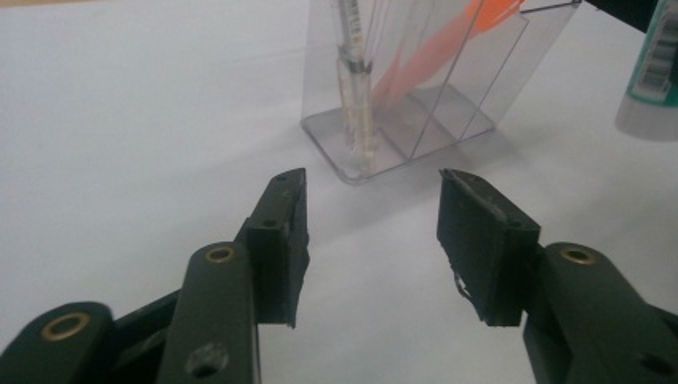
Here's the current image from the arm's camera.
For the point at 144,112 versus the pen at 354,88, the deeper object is the point at 144,112.
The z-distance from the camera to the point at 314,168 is 195 mm.
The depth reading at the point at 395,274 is 162 mm.
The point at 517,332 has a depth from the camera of 153 mm.
